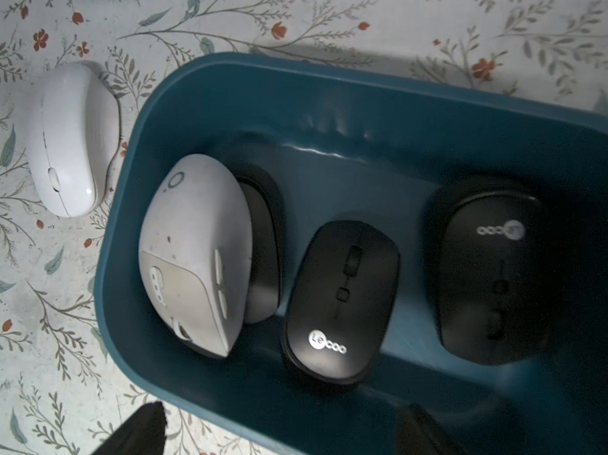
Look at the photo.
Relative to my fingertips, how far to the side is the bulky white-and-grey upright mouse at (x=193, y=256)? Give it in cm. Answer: 4.3 centimetres left.
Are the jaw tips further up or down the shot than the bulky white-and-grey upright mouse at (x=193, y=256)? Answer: The jaw tips are further down in the shot.
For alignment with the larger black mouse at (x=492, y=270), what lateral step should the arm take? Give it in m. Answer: 0.104 metres right.
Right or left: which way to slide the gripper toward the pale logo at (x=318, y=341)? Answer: The pale logo at (x=318, y=341)? right.
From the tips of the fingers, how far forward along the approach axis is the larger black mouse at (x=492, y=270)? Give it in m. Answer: The larger black mouse at (x=492, y=270) is 0.067 metres ahead.
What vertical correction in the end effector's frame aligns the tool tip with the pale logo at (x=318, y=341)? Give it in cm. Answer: The TCP, moving up or down in gripper coordinates to center on the pale logo at (x=318, y=341), needs to go 2.8 centimetres down.
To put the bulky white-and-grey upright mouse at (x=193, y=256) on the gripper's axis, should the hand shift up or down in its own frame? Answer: To aim directly at the bulky white-and-grey upright mouse at (x=193, y=256), the end effector must shift, in its own frame, up.
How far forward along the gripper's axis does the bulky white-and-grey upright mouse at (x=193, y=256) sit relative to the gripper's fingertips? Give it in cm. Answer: 5.9 centimetres more.
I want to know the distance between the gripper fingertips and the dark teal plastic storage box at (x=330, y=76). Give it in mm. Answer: Approximately 131 millimetres.
